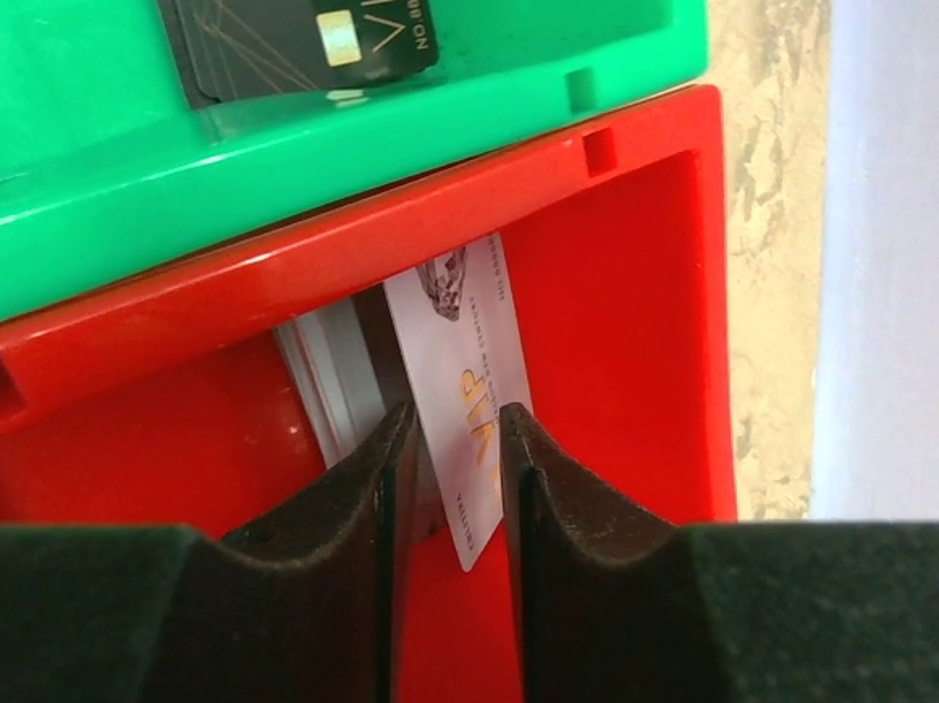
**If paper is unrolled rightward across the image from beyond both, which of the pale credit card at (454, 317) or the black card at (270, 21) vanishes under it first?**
the black card

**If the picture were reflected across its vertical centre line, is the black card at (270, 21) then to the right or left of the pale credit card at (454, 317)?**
right

